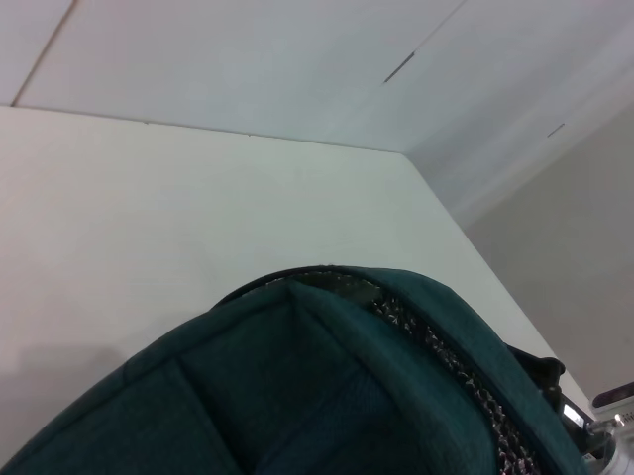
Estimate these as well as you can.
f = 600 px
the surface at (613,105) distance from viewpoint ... 1.37 m
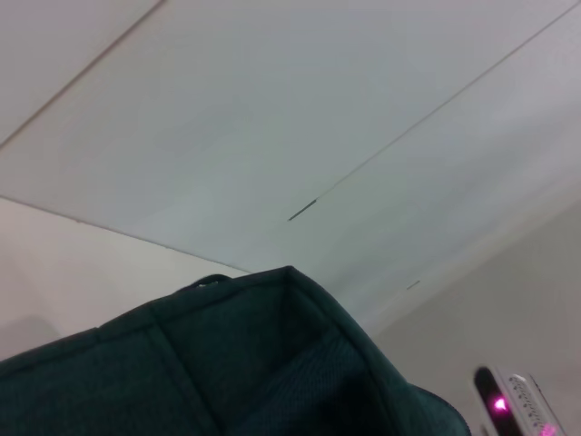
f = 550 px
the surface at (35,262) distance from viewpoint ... 0.40 m
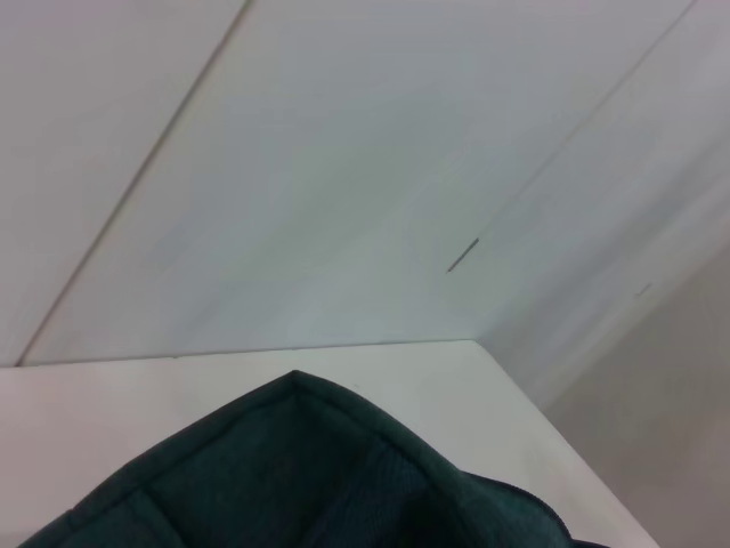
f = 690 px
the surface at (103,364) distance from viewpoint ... 0.43 m
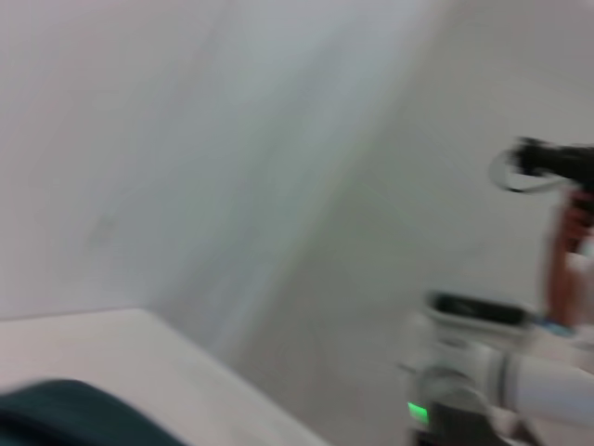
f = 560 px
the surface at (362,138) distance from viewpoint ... 1.65 m
